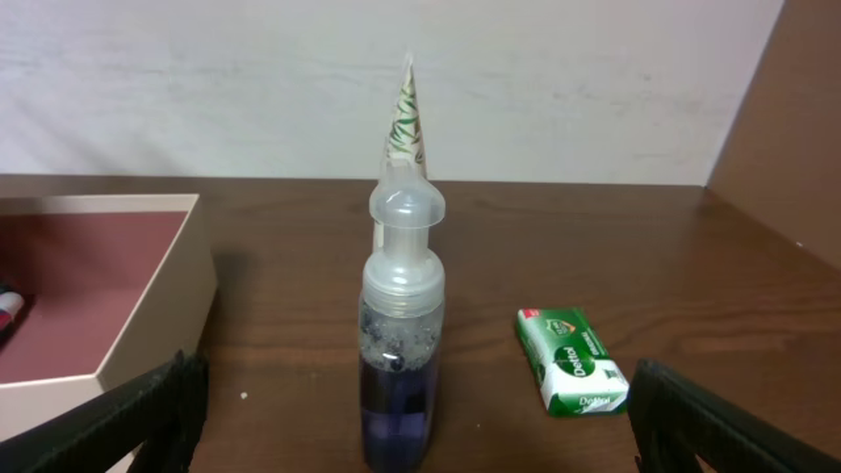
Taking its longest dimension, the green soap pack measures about 8 centimetres.
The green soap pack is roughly 5 centimetres across.
